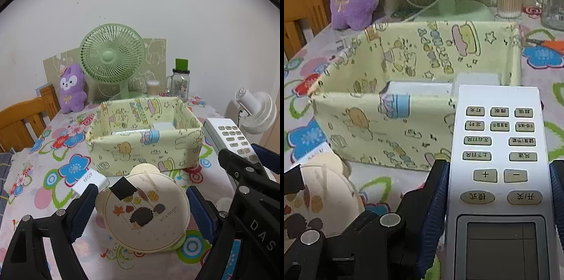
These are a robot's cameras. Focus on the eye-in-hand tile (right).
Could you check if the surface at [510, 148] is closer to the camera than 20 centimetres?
yes

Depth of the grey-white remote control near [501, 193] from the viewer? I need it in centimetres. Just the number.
10.8

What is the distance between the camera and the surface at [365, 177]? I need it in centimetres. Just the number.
29.9

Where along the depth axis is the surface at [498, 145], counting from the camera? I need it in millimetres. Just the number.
121

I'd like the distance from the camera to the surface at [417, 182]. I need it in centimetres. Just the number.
28.2

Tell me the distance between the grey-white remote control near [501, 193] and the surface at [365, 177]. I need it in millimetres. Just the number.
215

